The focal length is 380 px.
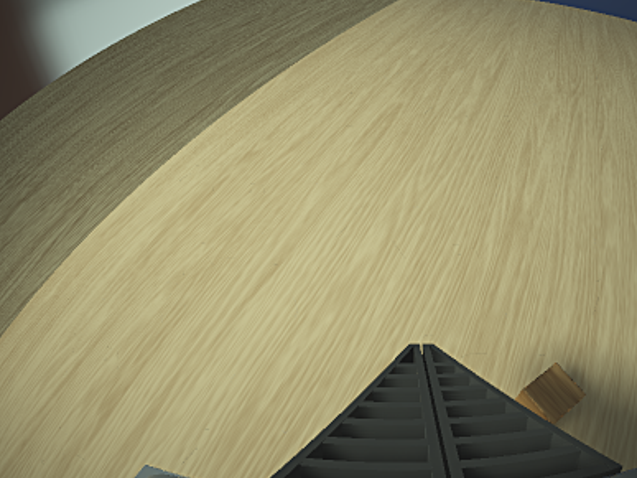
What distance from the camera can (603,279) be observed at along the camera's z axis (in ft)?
0.655

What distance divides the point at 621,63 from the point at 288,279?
1.815 ft

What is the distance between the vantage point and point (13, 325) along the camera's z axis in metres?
0.272

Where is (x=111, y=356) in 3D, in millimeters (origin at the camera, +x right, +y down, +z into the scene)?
(-149, 84, 239)

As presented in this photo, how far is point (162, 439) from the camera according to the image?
0.195m

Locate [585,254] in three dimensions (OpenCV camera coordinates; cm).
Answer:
(17.9, 1.5, 21.5)

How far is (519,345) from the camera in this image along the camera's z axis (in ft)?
0.624

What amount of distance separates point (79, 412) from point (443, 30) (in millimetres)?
662

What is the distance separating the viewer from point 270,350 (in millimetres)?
224

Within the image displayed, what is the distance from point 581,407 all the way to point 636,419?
0.035 metres

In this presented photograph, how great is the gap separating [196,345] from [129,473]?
9.6cm

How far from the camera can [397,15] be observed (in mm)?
613

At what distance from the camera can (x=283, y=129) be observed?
0.387 meters

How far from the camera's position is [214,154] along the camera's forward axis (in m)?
0.380

